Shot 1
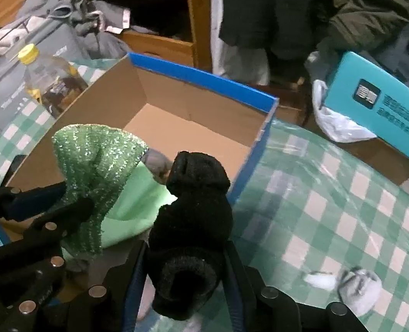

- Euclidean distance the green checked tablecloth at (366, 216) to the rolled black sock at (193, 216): 0.307 metres.
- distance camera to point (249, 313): 0.066 metres.
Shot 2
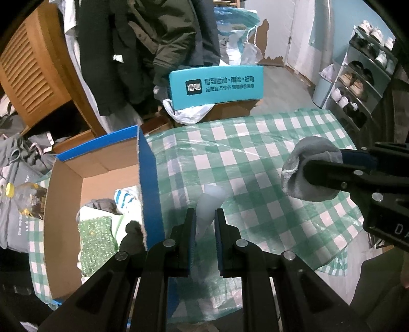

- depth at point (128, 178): 0.321 metres.
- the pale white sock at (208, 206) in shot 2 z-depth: 0.125 metres.
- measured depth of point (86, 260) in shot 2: 0.175 metres.
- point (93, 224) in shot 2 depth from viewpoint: 0.209 metres.
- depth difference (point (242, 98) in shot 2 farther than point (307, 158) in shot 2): 0.414 metres.
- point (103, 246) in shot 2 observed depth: 0.197 metres.
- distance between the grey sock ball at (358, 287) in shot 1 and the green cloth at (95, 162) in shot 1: 0.301 metres.
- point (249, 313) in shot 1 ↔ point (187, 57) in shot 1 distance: 0.837 metres.
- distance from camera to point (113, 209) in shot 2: 0.271 metres.
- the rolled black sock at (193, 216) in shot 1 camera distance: 0.106 metres.
